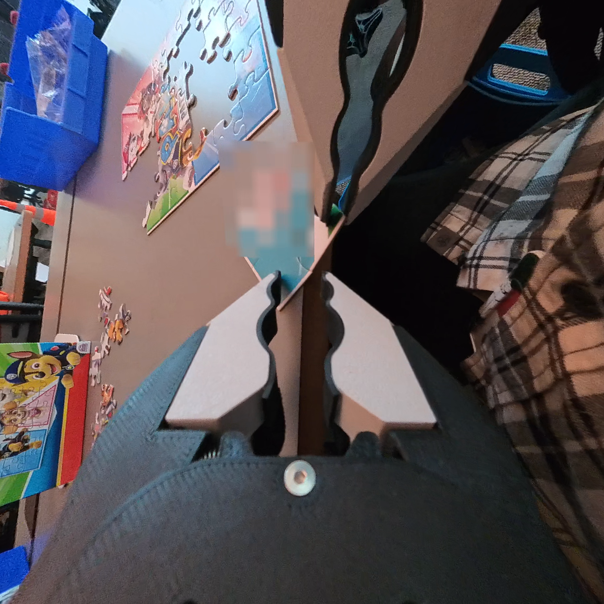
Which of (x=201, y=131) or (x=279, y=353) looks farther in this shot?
(x=201, y=131)

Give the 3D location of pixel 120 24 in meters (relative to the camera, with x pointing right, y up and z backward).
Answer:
(-0.300, 0.459, -0.419)

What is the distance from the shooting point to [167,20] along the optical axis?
298mm

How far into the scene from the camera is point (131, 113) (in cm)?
34.4

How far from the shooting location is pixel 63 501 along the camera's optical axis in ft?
1.220

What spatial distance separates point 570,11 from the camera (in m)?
0.229

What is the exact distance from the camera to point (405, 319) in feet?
0.718

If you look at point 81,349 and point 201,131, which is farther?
point 81,349

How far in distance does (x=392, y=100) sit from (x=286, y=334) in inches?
4.53

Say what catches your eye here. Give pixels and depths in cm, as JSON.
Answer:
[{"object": "puzzle box", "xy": [36, 415], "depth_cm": 30.8}, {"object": "partly assembled jigsaw puzzle", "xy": [183, 124], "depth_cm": 25.2}, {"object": "blue bin", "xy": [49, 98], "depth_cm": 40.1}, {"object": "worktop", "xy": [137, 268], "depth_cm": 28.8}]

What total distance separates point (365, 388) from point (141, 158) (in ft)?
1.249

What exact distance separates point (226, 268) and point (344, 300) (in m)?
0.113

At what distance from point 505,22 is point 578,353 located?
0.342ft

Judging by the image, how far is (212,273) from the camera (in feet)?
0.652

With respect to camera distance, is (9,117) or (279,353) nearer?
(279,353)

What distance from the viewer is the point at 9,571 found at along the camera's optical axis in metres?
0.439

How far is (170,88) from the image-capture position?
0.906 ft

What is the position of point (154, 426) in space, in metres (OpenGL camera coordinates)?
(-0.036, -0.030, -0.062)
